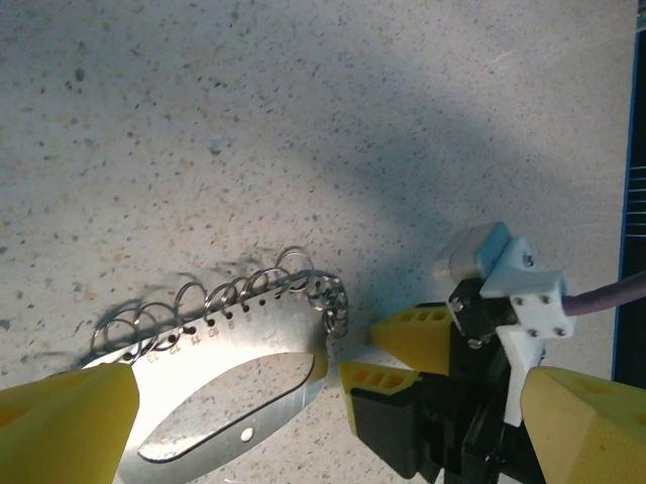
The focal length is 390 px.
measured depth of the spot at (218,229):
20.3 centimeters
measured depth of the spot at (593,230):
52.2 centimeters
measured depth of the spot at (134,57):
17.6 centimeters
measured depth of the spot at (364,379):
21.5 centimeters
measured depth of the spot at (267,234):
22.1 centimeters
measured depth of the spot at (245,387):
21.5 centimeters
